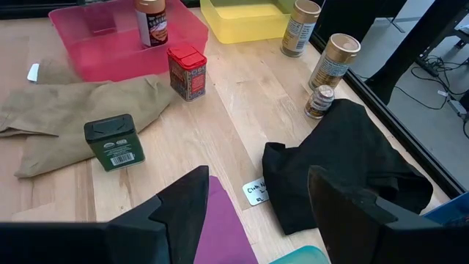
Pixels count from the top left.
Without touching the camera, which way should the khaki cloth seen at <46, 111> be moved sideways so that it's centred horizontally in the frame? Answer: right
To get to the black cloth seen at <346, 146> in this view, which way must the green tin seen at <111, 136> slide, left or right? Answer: right
